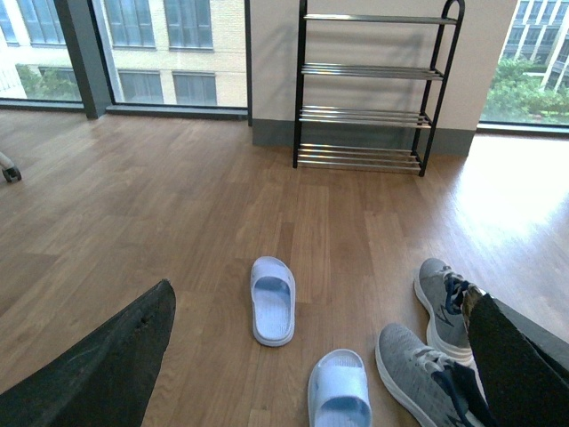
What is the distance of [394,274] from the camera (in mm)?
855

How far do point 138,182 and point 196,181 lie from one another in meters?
0.208

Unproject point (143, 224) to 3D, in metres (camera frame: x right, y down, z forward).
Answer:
(-0.412, 0.017, 1.038)

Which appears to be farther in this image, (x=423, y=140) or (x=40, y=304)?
(x=423, y=140)

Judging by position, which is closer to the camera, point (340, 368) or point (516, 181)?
point (340, 368)

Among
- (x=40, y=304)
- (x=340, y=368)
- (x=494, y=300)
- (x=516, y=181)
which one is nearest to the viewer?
(x=494, y=300)

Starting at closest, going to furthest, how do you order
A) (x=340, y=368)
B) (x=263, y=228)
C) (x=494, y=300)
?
1. (x=494, y=300)
2. (x=340, y=368)
3. (x=263, y=228)

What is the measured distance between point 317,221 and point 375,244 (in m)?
0.182

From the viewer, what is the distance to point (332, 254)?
0.914 m

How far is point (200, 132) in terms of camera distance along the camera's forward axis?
1.762 meters

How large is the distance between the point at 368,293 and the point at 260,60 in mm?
987

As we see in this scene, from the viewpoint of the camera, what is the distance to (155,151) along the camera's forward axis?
1.536 meters

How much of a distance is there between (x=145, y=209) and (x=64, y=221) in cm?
23.2

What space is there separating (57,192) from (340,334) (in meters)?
1.071

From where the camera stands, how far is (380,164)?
55.30 inches

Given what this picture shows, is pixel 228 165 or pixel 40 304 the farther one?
pixel 228 165

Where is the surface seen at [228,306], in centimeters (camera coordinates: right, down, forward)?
(-12.1, 19.0, 77.0)

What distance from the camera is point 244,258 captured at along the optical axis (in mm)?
903

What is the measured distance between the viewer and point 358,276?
849 millimetres

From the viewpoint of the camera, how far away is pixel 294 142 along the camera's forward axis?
1.340 meters

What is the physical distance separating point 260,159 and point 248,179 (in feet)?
0.620

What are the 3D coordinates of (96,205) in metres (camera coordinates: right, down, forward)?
(-0.601, -0.041, 1.130)

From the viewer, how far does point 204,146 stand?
1.589 m
